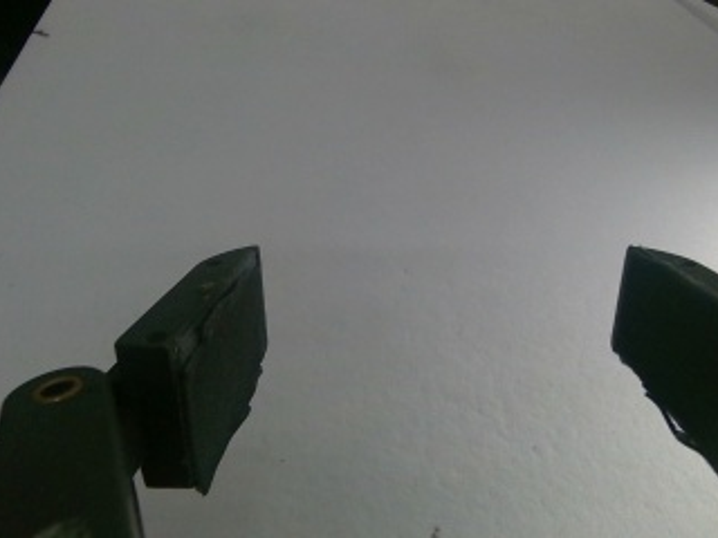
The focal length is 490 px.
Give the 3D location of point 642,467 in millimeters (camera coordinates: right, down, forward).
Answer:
(82, 57, 135)

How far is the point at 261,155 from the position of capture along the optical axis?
0.208 m

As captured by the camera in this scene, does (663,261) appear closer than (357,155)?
Yes

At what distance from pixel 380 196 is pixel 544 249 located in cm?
6.8

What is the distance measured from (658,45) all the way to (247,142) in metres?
0.277

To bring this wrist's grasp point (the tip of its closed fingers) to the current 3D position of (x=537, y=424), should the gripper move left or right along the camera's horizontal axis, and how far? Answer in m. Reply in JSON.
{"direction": "right", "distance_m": 0.036}

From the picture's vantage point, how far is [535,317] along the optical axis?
16.6 centimetres

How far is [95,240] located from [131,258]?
0.015 m

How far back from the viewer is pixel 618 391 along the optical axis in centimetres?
14.9

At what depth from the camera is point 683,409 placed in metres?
0.078

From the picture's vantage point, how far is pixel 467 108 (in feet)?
0.792

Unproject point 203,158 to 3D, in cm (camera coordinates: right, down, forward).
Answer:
(-6.4, -4.6, 20.5)

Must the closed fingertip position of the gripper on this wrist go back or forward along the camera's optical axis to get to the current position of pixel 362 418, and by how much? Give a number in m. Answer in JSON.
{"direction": "forward", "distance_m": 0.029}

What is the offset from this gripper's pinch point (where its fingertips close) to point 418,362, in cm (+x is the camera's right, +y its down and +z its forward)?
(0.2, 2.7, 4.1)

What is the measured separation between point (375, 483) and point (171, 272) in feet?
0.312

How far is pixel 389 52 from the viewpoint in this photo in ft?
0.890

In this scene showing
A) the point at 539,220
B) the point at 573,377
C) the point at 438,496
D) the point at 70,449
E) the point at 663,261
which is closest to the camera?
the point at 70,449

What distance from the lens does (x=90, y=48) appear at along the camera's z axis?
0.822 feet

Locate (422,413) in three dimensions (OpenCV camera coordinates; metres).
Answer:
(0.019, 0.042, 0.142)

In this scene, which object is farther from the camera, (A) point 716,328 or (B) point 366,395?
(B) point 366,395

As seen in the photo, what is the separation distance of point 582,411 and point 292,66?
212mm

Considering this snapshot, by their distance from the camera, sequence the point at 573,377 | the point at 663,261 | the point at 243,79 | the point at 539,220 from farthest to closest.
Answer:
1. the point at 243,79
2. the point at 539,220
3. the point at 573,377
4. the point at 663,261

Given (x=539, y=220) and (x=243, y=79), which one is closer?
(x=539, y=220)

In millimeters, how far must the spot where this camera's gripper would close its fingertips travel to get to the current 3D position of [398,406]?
50

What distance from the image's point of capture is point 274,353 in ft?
0.495

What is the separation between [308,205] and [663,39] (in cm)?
28.5

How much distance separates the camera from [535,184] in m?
0.208
